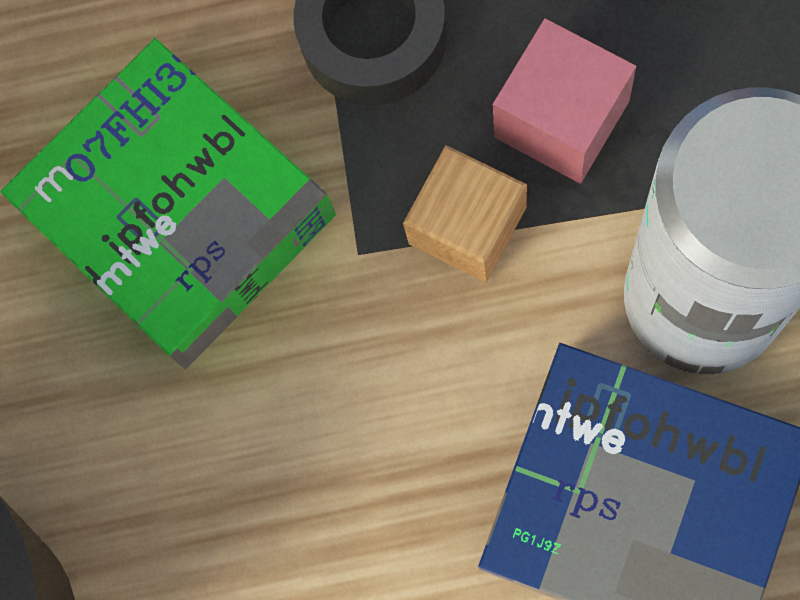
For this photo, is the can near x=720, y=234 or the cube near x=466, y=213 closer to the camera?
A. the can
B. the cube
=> A
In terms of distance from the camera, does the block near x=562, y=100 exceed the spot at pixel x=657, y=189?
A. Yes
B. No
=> A
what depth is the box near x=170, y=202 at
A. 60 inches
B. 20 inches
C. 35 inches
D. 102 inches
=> B
